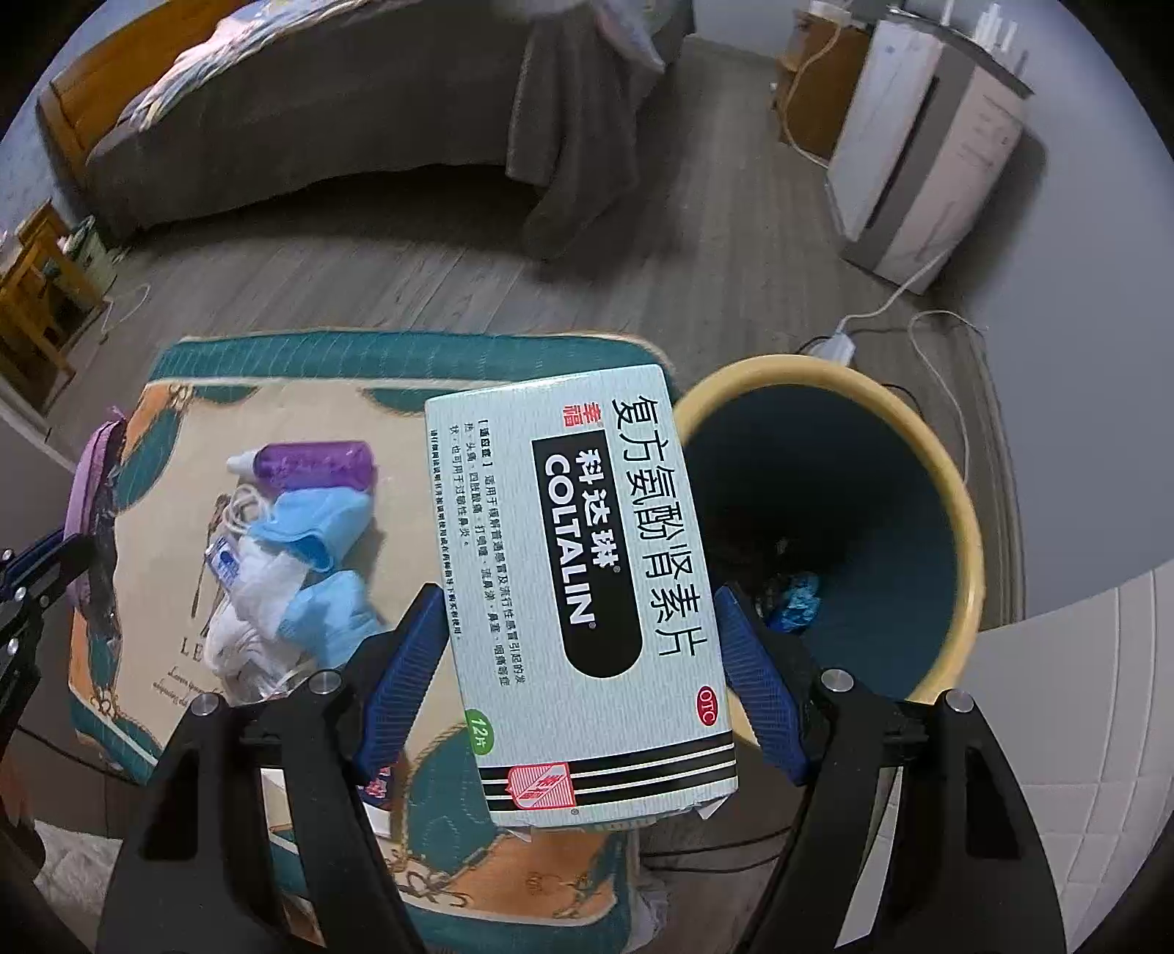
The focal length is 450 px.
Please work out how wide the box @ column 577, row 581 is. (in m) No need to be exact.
I'd say 0.07 m.
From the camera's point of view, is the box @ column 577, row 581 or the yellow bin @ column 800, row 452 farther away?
The yellow bin is deeper.
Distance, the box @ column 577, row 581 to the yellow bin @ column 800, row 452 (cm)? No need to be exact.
~29 cm
